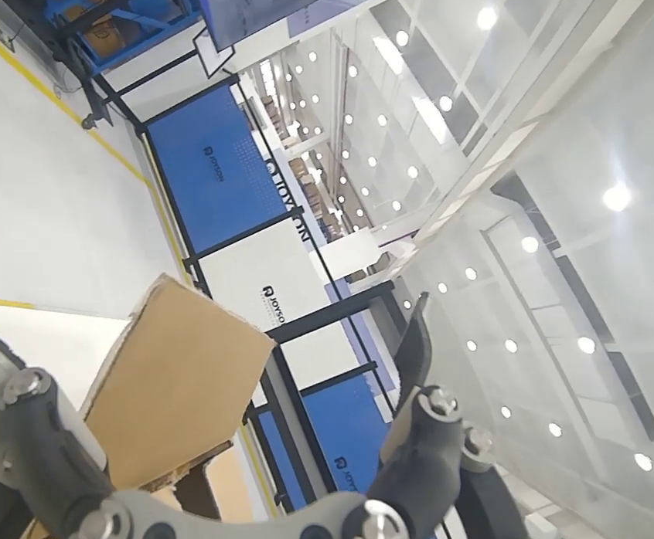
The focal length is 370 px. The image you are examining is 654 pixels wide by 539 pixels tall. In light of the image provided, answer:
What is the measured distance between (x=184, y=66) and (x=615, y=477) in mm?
6480

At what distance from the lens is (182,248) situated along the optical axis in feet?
10.471

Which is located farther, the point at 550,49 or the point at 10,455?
the point at 550,49

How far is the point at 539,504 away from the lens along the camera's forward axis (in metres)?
5.549

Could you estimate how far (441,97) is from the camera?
15.993 feet

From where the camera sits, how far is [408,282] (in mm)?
6603

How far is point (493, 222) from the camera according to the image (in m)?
5.186

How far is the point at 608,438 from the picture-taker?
4.764m

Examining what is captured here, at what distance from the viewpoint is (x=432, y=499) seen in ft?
0.224

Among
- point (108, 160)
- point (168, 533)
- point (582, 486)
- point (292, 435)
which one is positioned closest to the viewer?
point (168, 533)

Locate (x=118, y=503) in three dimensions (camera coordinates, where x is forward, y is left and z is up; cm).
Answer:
(5.3, 3.4, -3.9)

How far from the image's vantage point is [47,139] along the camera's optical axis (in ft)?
5.578

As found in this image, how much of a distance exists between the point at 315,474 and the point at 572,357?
4.812m

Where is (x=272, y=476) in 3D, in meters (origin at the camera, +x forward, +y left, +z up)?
(2.948, 0.426, -1.707)

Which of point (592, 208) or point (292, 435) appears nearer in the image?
point (292, 435)

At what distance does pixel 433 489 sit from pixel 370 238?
557.6 centimetres

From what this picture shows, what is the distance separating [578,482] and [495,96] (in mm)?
4896
